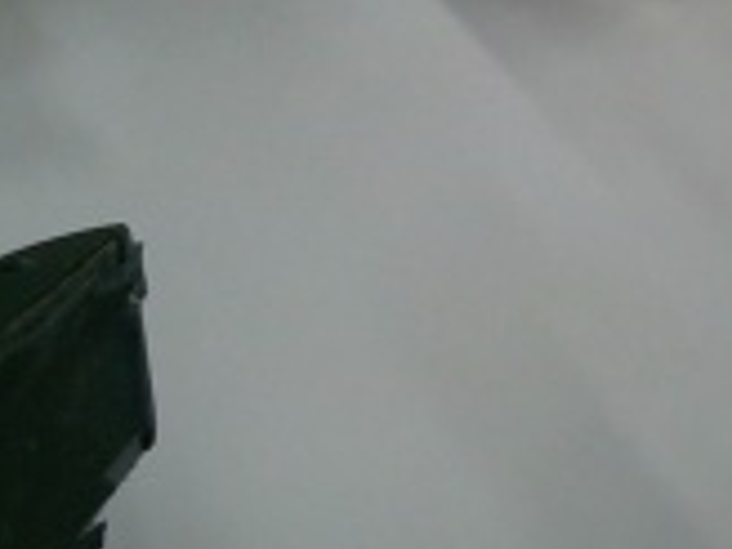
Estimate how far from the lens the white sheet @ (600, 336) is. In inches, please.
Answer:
roughly 7.5 inches
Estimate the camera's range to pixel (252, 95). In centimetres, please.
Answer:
roughly 24.1 centimetres
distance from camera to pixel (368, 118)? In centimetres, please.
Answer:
roughly 23.0 centimetres
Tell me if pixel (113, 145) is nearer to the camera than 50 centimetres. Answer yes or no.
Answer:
yes
